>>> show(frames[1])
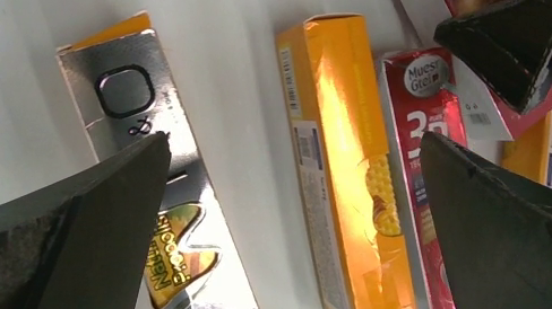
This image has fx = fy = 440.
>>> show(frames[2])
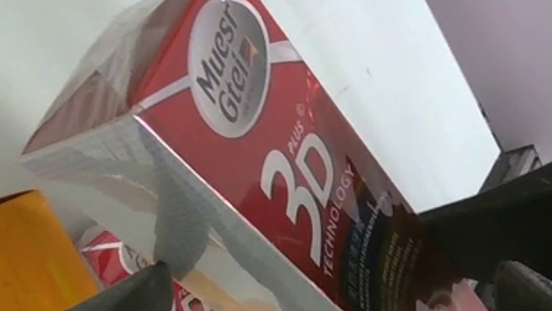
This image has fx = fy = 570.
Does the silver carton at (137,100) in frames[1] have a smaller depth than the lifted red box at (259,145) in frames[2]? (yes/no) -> no
